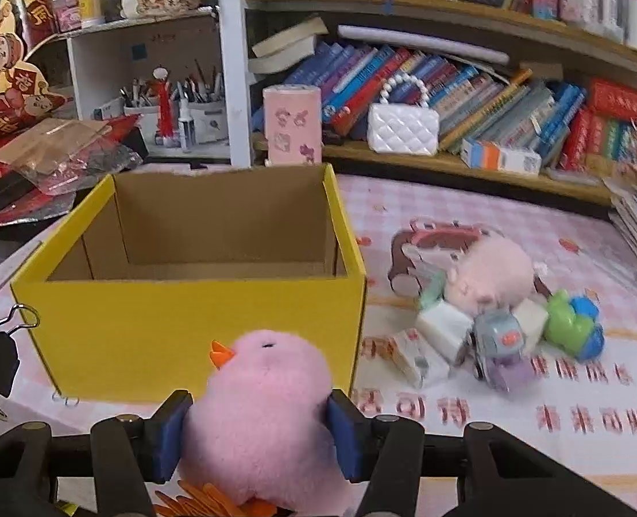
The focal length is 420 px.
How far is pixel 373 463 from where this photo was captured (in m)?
0.091

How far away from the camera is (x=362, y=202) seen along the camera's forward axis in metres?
0.680

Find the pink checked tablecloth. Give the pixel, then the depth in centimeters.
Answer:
[510,416], 32.4 centimeters

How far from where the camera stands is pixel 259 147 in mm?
822

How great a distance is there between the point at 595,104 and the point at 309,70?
59.8 centimetres

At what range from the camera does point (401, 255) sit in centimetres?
54.3

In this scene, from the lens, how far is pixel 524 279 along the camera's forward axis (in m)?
0.417

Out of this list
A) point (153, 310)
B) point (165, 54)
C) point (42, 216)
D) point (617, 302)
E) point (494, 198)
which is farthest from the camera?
point (165, 54)

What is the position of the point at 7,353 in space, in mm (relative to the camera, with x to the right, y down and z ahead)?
(-131, 39, 144)

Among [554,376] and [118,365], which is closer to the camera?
[118,365]

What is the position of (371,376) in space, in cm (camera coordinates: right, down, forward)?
(4.8, 10.1, 36.1)

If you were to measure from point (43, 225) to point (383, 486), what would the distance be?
0.715m

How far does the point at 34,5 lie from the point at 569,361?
1.209 metres

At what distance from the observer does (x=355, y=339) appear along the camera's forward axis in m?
0.294

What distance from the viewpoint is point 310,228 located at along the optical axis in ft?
1.635

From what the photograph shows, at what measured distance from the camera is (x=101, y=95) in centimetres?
93.0

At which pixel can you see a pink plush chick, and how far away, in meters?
(265, 416), 0.111 meters

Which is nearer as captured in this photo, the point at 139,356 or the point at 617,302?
the point at 139,356

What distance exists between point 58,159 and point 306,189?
1.683 feet
